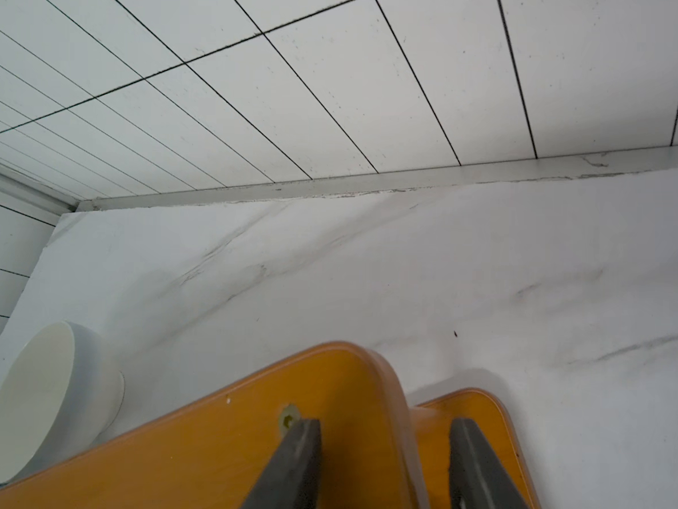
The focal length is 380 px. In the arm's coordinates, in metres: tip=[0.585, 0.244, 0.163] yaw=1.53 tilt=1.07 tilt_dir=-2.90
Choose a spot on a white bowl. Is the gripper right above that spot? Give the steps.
White bowl: at (46, 401)
Where the gripper would land: (387, 440)
Offset right in the picture ≈ -0.380 m
Offset up in the picture ≈ 0.038 m
Picture right, in the arm's axes = (cos(yaw), sin(yaw)) = (cos(1.53), sin(1.53)) = (0.041, 0.999)
Picture up, in the arm's axes = (-sin(yaw), cos(yaw)) = (-0.999, 0.041)
Move = offset right · picture right + offset up · picture up = -0.380 · (0.041, 0.999) + 0.038 · (-0.999, 0.041) = (-0.054, -0.378) m
Target = tip + move = (0.585, 0.244) + (-0.054, -0.378) = (0.531, -0.134) m
Length of the move = √((-0.054)² + (-0.378)²) = 0.382 m
Lined up (within 0.02 m)? 0.382 ≥ 0.02, so no
